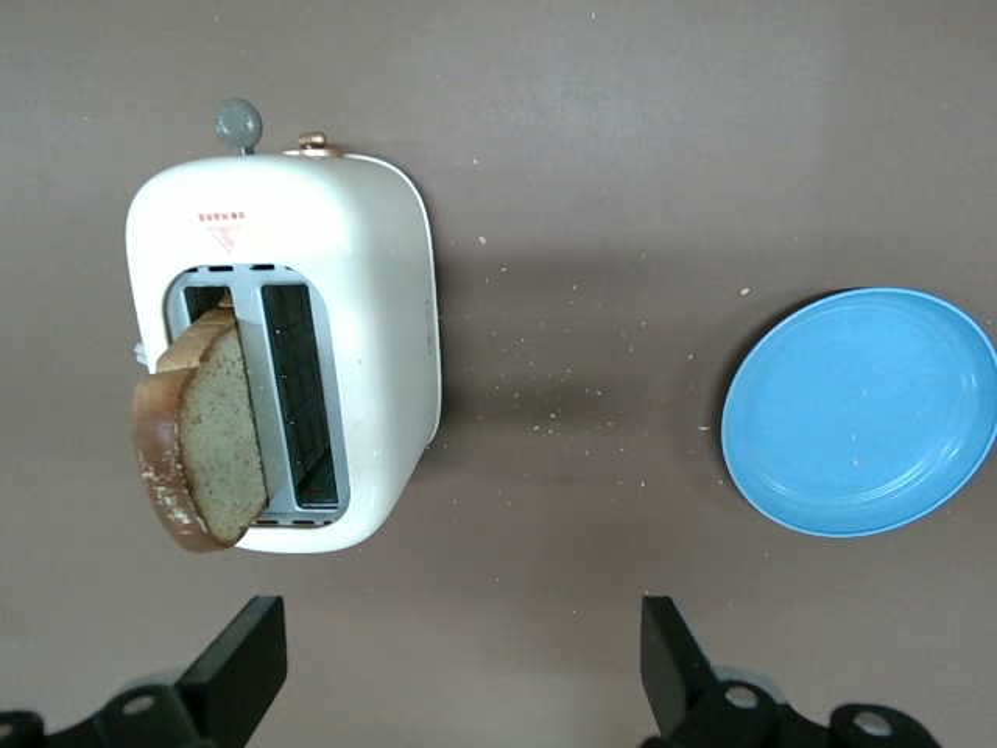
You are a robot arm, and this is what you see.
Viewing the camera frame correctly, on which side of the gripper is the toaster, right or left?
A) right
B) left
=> B) left
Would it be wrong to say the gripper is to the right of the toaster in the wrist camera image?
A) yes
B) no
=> B) no
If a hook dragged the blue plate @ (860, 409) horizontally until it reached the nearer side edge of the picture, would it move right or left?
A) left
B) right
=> B) right
